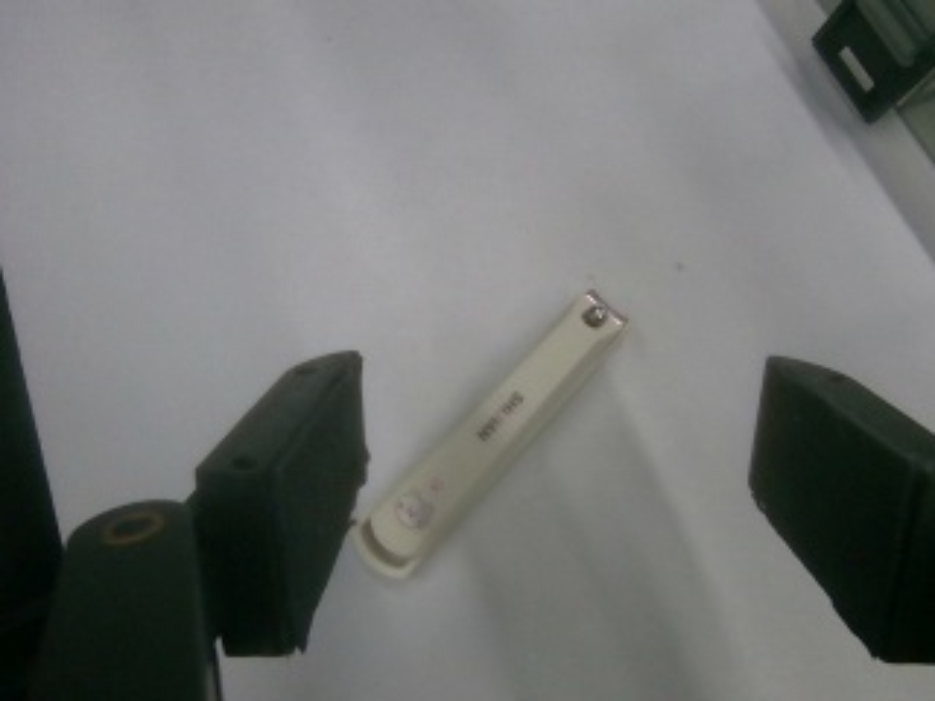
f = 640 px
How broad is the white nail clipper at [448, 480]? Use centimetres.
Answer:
About 1.2 cm.
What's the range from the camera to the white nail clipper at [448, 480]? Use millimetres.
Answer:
About 122 mm.
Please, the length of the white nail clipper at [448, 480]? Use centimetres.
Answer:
About 7.0 cm.
